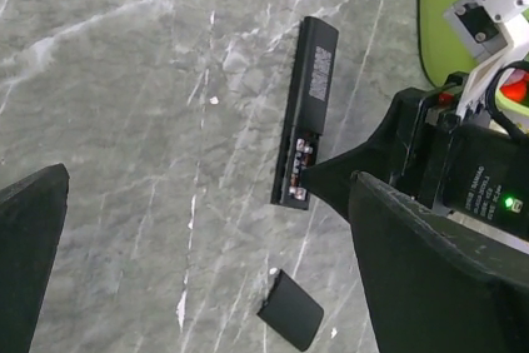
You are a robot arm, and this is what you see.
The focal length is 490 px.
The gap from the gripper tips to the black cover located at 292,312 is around 27 cm.
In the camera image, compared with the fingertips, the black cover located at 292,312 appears lower.
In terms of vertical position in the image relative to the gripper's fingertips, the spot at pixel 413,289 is further down.
